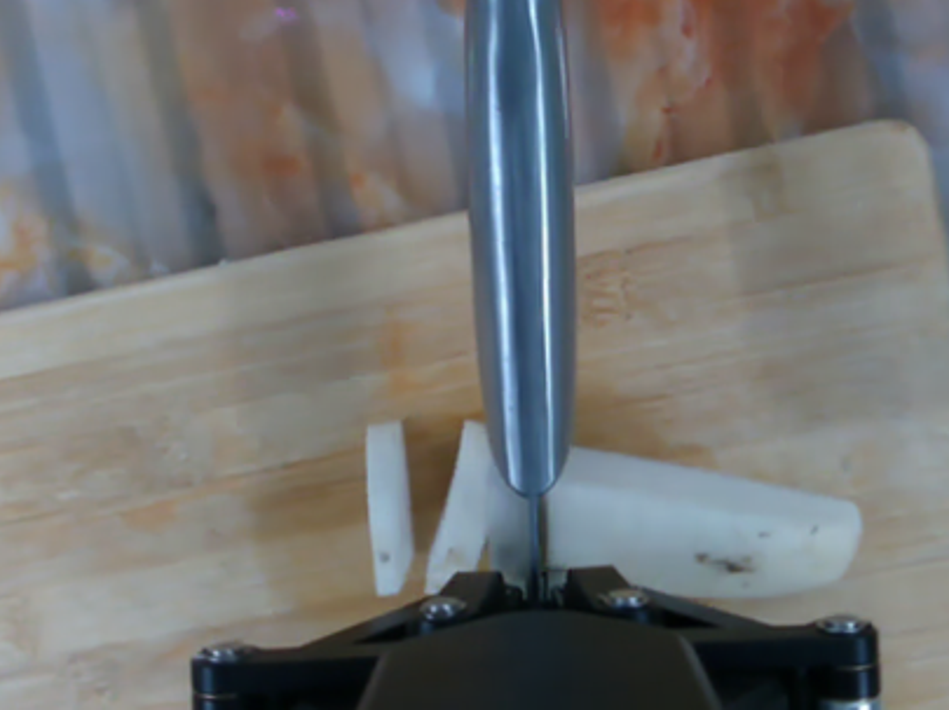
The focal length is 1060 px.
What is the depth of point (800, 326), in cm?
29.0
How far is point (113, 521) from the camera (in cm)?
30.1
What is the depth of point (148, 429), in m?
0.30
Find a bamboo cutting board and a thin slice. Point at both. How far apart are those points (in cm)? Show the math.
Bamboo cutting board: pixel (78, 509), depth ≈ 30.1 cm
Thin slice: pixel (390, 521), depth ≈ 27.1 cm
Gap in the image plane ≈ 9.3 cm
Depth gap = 30.1 - 27.1 = 3.0 cm
Total distance = √(gap in the image plane² + depth gap²) = √(9.3² + 3.0²) = 9.8 cm
